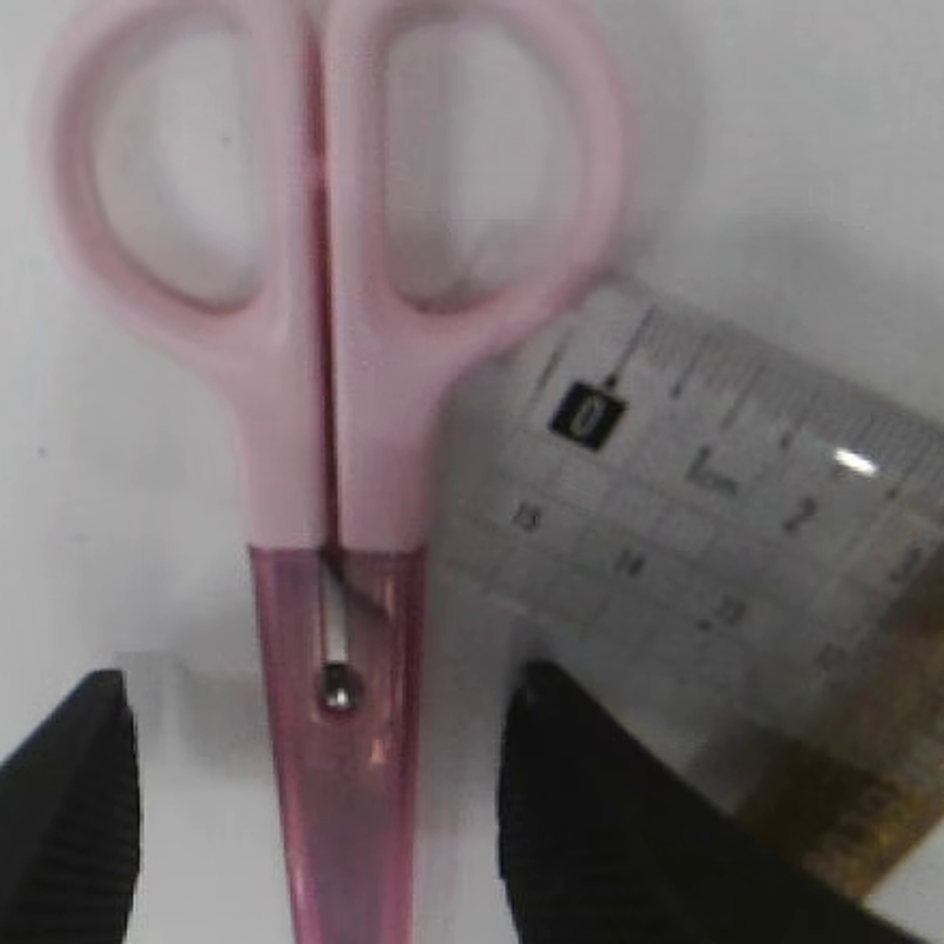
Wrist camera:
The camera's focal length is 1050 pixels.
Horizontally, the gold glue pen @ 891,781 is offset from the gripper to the right.
